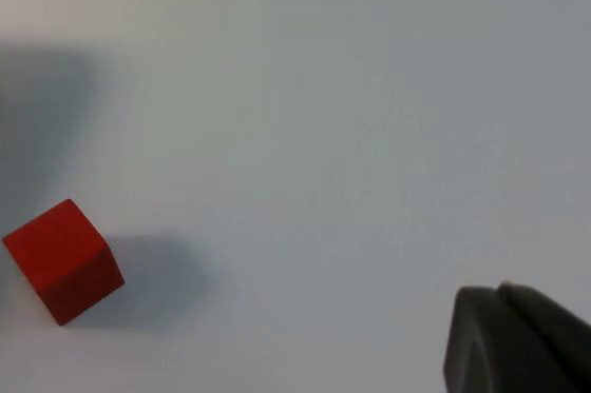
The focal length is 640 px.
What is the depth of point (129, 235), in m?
0.466
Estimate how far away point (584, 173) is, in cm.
47.4
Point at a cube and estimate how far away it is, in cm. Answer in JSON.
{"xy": [64, 258], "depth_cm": 39.4}
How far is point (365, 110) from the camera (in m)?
0.527
